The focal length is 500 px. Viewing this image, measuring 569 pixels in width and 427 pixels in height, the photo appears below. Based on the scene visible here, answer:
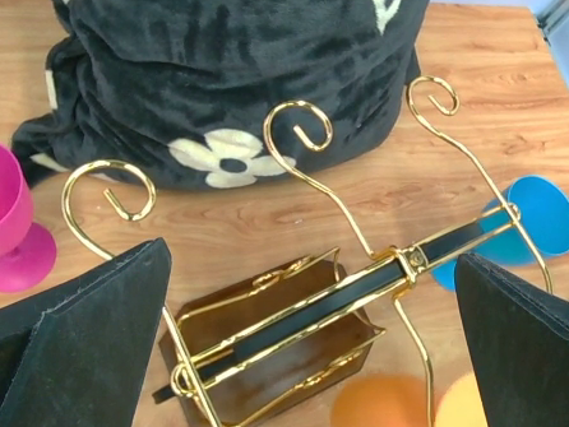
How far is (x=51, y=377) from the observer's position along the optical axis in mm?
89

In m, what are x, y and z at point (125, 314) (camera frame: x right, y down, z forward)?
(-0.038, 0.024, 0.121)

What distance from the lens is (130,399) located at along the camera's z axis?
0.414 ft

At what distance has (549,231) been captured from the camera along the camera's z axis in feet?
1.652

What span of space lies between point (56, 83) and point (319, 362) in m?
0.379

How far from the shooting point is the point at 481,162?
0.697 m

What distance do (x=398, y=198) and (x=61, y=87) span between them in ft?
1.335

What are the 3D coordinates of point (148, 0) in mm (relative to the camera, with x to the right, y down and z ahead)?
(-95, -150, 349)

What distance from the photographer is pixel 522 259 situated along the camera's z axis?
0.496 m

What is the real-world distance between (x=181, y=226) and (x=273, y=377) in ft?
0.623

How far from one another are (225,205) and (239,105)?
0.611 ft

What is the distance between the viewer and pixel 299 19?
34.7 centimetres

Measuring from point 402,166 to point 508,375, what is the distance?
1.878 feet

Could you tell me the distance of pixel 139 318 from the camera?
0.430 ft

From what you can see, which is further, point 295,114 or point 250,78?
point 295,114

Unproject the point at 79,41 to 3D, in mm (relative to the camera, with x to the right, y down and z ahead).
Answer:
(-182, -154, 448)

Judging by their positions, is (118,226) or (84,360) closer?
(84,360)

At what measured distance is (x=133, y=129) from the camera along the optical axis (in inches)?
17.60

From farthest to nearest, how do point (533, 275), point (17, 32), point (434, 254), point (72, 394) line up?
point (533, 275), point (17, 32), point (434, 254), point (72, 394)

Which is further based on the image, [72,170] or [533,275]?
[533,275]

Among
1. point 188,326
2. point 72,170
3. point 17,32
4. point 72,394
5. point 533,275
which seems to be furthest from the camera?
point 533,275

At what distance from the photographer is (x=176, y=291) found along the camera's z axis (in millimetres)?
532

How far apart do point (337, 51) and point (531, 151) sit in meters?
0.475
